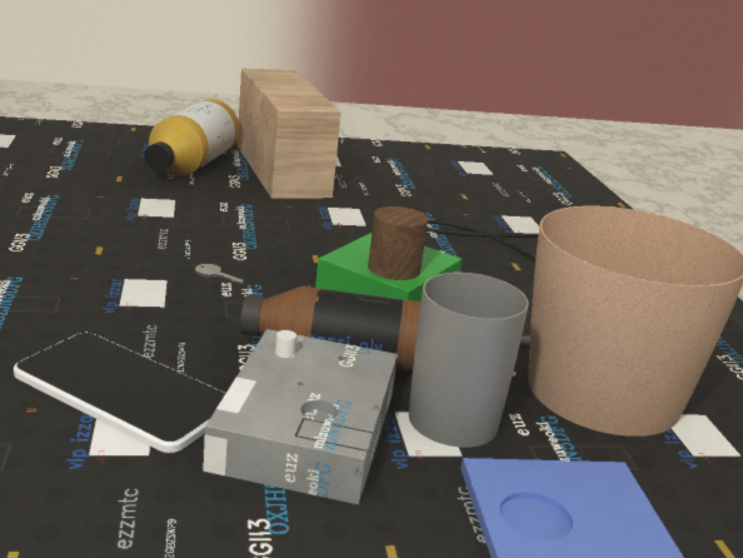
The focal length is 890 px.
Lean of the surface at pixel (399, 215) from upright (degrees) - 90°
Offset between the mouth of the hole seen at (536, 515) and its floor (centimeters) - 0.4 centimeters
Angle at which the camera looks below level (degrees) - 24°
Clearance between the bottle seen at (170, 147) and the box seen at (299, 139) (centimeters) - 0.7 centimeters
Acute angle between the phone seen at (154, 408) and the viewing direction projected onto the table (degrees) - 63°
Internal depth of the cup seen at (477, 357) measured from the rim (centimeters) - 9.1 centimeters
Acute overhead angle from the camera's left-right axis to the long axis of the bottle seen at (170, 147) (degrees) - 75°
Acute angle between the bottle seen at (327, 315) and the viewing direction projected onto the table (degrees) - 89°
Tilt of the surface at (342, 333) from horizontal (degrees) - 72°
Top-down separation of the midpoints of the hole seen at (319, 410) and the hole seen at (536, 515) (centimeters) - 14.1 centimeters
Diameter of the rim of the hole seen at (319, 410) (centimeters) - 2.3 centimeters
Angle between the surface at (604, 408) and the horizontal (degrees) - 82°
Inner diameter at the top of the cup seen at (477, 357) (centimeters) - 6.6 centimeters
